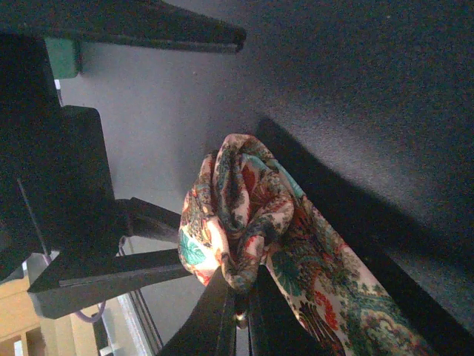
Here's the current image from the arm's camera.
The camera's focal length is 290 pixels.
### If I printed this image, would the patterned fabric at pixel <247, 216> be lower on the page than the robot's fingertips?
no

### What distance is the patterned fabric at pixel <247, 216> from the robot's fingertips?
about 2.3 cm

